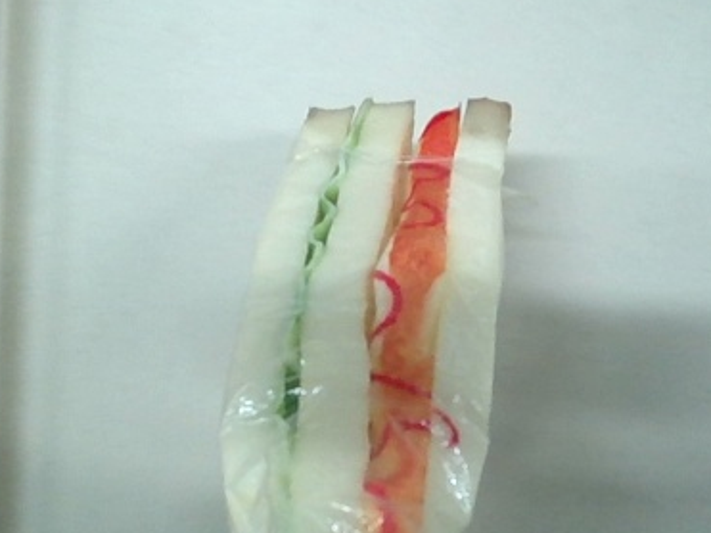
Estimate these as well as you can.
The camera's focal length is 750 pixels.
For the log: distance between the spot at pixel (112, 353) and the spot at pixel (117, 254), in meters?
0.032 meters.

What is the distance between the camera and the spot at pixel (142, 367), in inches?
9.6 inches.

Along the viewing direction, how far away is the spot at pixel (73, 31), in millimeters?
234 millimeters.

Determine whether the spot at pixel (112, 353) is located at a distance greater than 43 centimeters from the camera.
No.

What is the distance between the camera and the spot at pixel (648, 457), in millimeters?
229 millimeters.

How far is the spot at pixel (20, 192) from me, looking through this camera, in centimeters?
24.3 centimeters.

